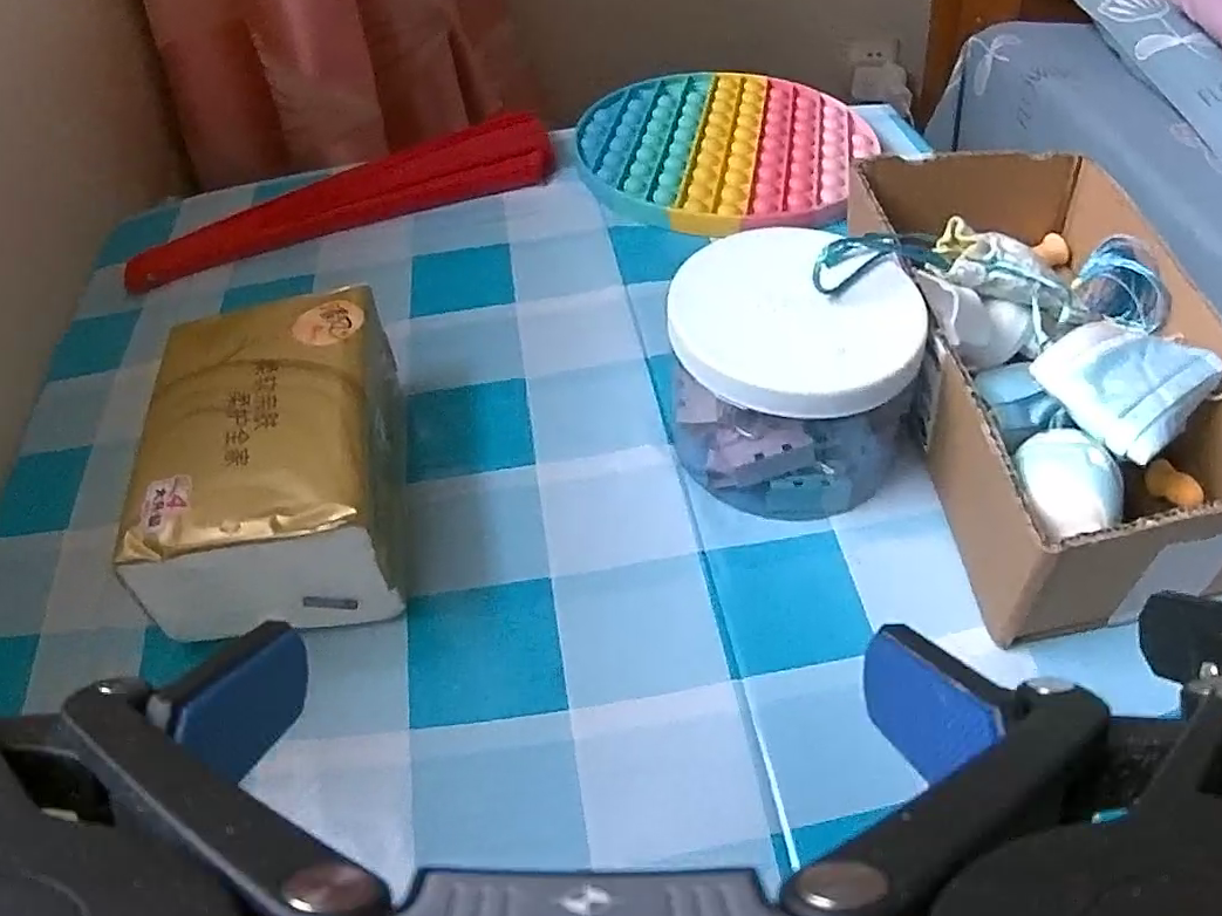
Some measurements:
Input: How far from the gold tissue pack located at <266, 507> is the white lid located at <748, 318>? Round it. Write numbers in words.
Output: eighteen centimetres
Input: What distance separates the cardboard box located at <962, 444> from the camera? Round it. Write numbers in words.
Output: thirty centimetres
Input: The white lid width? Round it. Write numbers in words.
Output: ten centimetres
